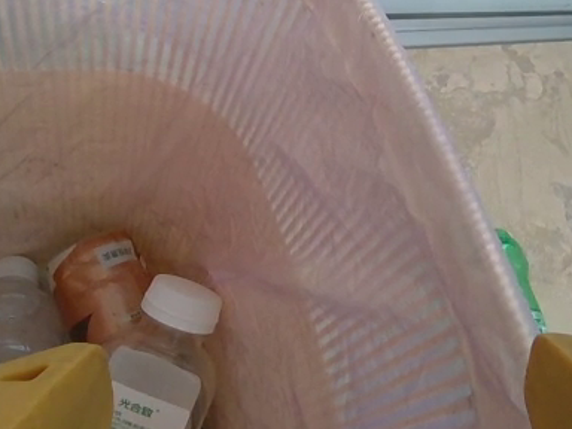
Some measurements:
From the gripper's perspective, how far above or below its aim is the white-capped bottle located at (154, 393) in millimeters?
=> down by 165
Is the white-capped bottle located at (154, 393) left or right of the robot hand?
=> left
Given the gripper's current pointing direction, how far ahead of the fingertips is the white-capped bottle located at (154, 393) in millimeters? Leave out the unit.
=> 137
